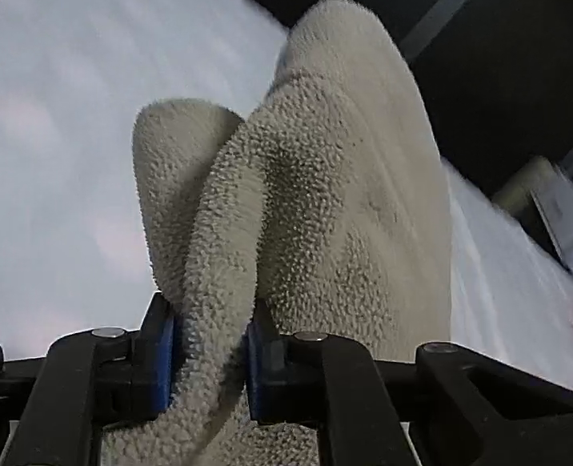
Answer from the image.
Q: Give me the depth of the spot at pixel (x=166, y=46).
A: Approximately 86.7 centimeters
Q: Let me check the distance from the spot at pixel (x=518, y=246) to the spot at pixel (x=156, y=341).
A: Approximately 149.3 centimeters
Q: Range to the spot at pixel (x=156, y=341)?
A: Approximately 11.1 centimeters
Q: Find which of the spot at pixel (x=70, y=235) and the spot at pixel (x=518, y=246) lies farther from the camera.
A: The spot at pixel (x=518, y=246)
